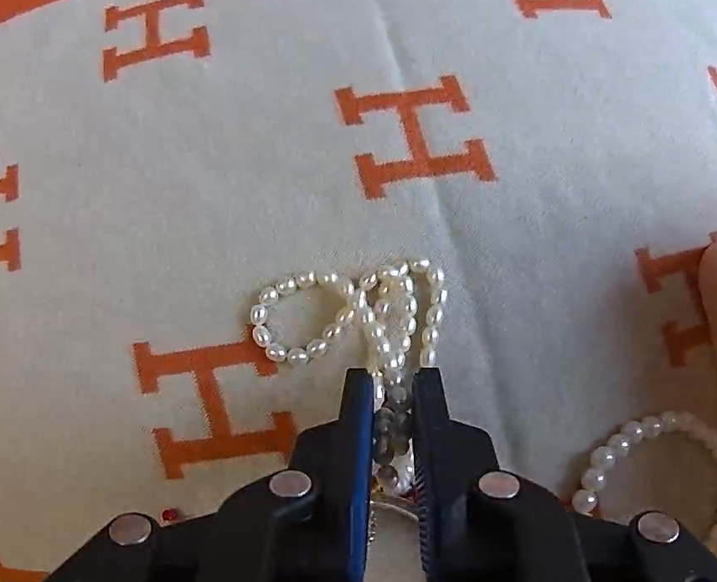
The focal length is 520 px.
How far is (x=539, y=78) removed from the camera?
0.178 meters

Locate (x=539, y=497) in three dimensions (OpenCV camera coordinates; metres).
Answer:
(0.030, 0.035, 0.077)

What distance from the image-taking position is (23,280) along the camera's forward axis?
15.9 centimetres

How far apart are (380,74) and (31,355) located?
0.162 m

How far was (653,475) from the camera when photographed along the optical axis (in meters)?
0.150

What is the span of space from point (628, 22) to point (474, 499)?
0.215 meters

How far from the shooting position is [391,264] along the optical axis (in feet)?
0.533

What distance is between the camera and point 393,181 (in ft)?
0.551

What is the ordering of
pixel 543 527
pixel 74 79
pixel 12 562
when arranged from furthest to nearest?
1. pixel 74 79
2. pixel 12 562
3. pixel 543 527

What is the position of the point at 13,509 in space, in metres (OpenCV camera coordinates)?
(-0.124, 0.080, 0.142)

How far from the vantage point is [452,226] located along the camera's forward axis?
0.542 feet

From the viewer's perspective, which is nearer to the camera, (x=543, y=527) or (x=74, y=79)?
(x=543, y=527)

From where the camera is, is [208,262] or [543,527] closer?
[543,527]

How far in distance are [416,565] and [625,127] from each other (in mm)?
175

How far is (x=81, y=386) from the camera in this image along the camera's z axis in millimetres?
152

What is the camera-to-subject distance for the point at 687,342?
0.522 feet

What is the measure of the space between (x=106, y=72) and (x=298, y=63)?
79 mm
